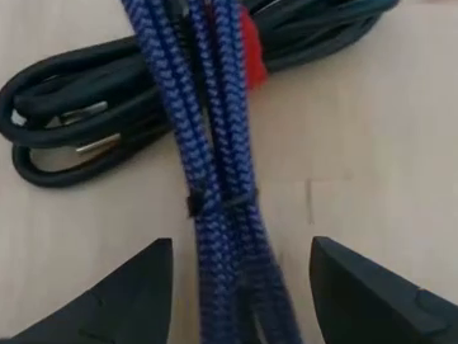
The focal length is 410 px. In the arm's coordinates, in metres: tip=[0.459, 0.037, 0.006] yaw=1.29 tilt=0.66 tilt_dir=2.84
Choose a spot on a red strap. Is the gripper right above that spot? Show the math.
Red strap: at (253, 48)
Going straight down, the gripper lands at: (245, 253)
Error right in the picture ≈ 0.003 m
Error up in the picture ≈ 0.056 m
Picture right, in the arm's axes = (cos(yaw), sin(yaw)) = (cos(1.29), sin(1.29)) = (0.277, 0.961)
Picture up, in the arm's axes = (-sin(yaw), cos(yaw)) = (-0.961, 0.277)
Move = error right * picture right + error up * picture up = 0.003 * (0.277, 0.961) + 0.056 * (-0.961, 0.277) = (-0.053, 0.018) m
Goal = tip + move = (0.459, 0.037) + (-0.053, 0.018) = (0.406, 0.055) m
Distance to move = sqrt((-0.053)^2 + 0.018^2) = 0.056 m
Lined up (within 0.02 m)? 0.056 >= 0.02, so no
